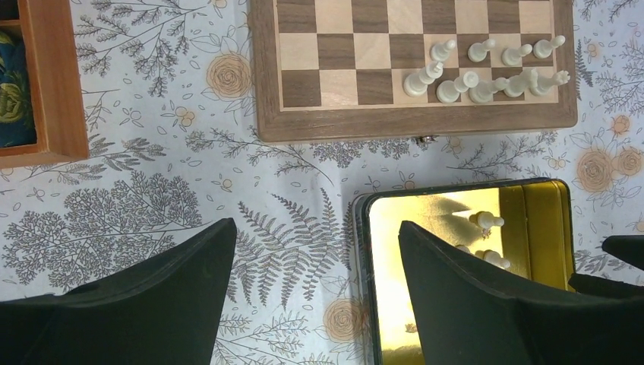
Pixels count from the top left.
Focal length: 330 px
Input: Is the square wooden chessboard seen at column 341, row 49 found on the right side of the jaws from the camera's view? Return a boolean.
Output: true
Input: find the forward offset of the square wooden chessboard from the fingertips along the gripper's axis
Answer in millimetres.
Output: 177 mm
